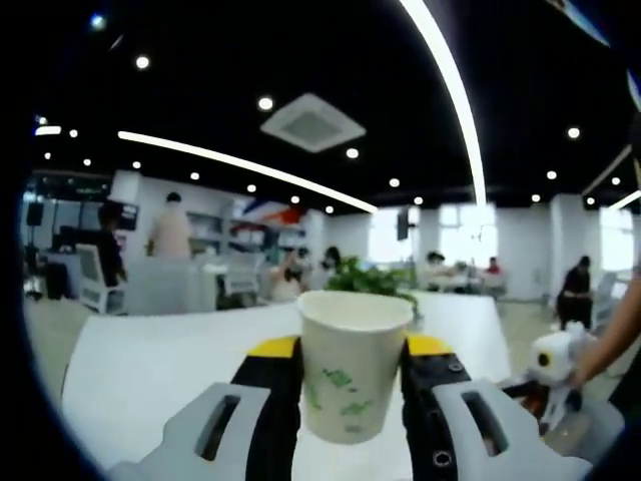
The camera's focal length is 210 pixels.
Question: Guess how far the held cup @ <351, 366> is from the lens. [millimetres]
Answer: 79 mm, roughly.

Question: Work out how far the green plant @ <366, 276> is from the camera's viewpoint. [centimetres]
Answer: It's 79.8 cm away.

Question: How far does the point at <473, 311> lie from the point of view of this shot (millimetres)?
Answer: 1132 mm from the camera.

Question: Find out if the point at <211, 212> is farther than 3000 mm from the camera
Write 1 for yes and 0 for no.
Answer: 1

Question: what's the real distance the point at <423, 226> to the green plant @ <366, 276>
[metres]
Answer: It's about 5.225 m.

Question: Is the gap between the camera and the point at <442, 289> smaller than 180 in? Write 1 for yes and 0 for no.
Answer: 1

